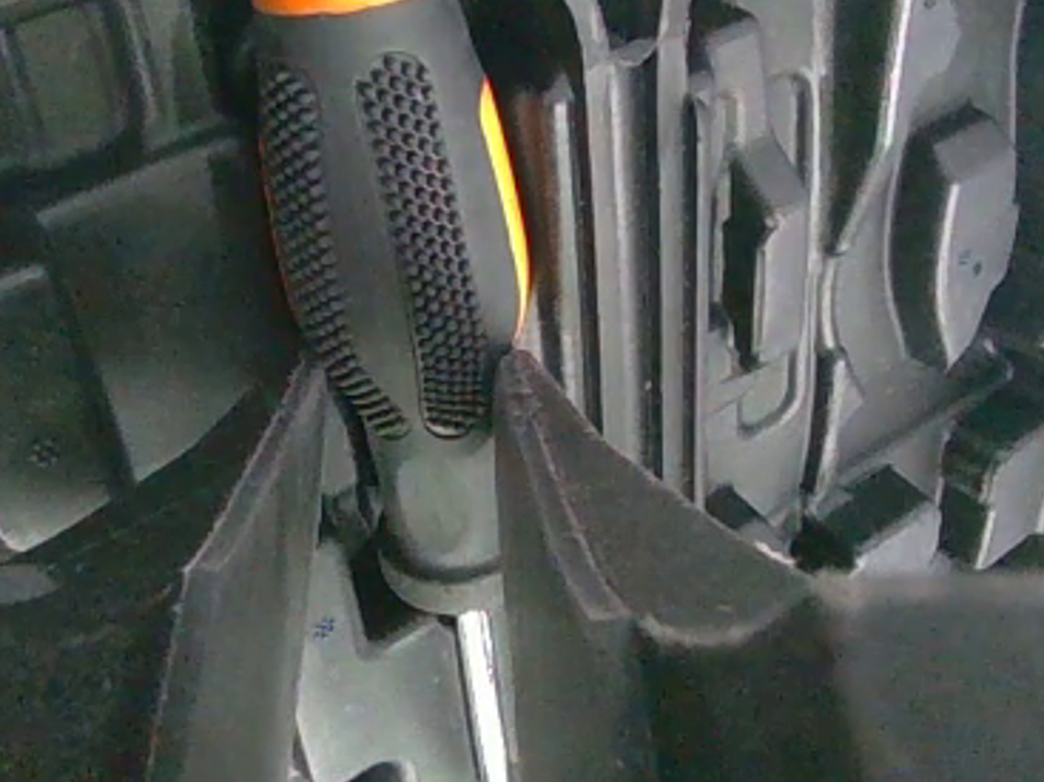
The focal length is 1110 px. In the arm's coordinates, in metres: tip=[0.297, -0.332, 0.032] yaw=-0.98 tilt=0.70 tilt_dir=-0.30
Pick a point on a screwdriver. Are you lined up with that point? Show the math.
Screwdriver: pixel (382, 143)
Where the gripper would land if lowered vertically: (403, 375)
Error right in the image ≈ -0.007 m
Error up in the image ≈ 0.037 m
Image right, in the arm's axes = (cos(yaw), sin(yaw)) = (cos(-0.98), sin(-0.98)) = (0.557, -0.830)
Image up, in the arm's axes = (-sin(yaw), cos(yaw)) = (0.830, 0.557)
Move = error right × image right + error up × image up = -0.007 × (0.557, -0.830) + 0.037 × (0.830, 0.557) = (0.027, 0.026) m
New position = tip + move = (0.297, -0.332) + (0.027, 0.026) = (0.324, -0.306) m
Length of the move = √(0.027² + 0.026²) = 0.037 m
Lined up (within 0.02 m)? 0.037 ≥ 0.02, so no
